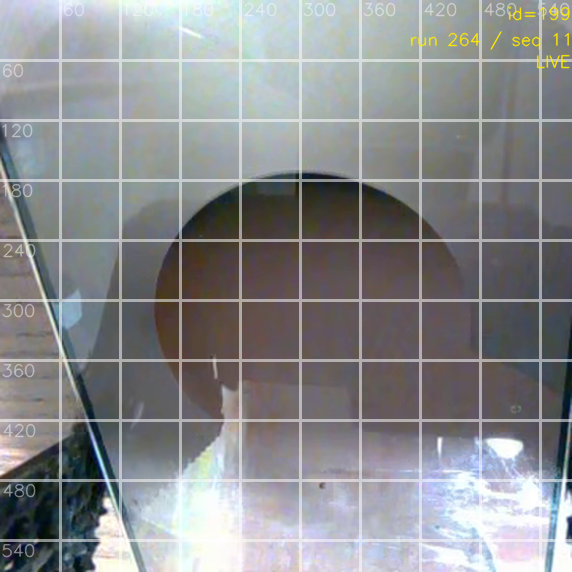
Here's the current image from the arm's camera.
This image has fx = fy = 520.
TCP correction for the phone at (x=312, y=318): Left: 0.4 cm, up: 3.4 cm
